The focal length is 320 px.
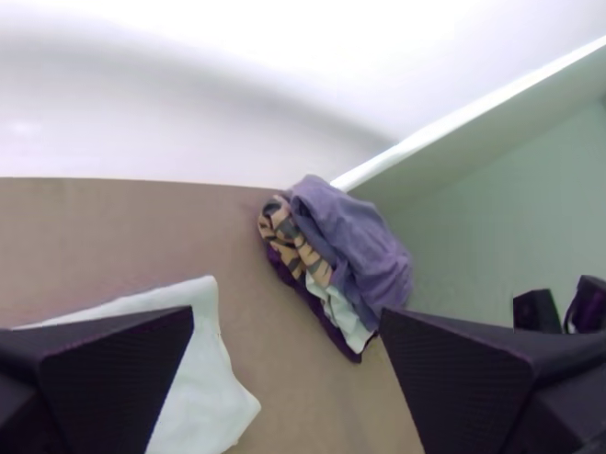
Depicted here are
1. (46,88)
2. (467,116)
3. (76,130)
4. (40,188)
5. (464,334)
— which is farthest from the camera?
(467,116)

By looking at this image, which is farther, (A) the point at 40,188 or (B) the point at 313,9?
(B) the point at 313,9

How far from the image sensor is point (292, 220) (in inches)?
17.79

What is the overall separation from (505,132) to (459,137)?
0.192m

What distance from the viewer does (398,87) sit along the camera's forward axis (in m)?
0.568

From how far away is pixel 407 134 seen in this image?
2.767 feet

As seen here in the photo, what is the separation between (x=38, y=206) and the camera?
0.259m

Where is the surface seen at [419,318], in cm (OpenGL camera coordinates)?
(3.3, -2.5, -8.2)

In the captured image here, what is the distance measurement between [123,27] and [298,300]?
0.455 meters

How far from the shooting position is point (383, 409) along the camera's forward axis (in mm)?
548

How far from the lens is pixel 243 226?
486mm

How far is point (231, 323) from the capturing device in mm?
394

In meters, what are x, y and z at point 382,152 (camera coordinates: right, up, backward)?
(0.237, 0.223, -0.910)

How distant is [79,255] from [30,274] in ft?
0.207

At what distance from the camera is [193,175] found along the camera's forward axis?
18.32 inches

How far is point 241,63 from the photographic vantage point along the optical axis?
360 millimetres

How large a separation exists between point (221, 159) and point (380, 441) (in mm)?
607

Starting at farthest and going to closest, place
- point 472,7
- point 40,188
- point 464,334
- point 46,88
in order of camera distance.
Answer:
point 472,7, point 40,188, point 46,88, point 464,334

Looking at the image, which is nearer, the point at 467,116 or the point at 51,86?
the point at 51,86

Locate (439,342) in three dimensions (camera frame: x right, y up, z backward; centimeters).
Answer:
(3.5, -2.9, -7.1)

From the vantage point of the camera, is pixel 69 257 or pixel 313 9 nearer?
pixel 69 257

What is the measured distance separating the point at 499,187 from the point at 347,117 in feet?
2.656

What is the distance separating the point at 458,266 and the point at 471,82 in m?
0.798
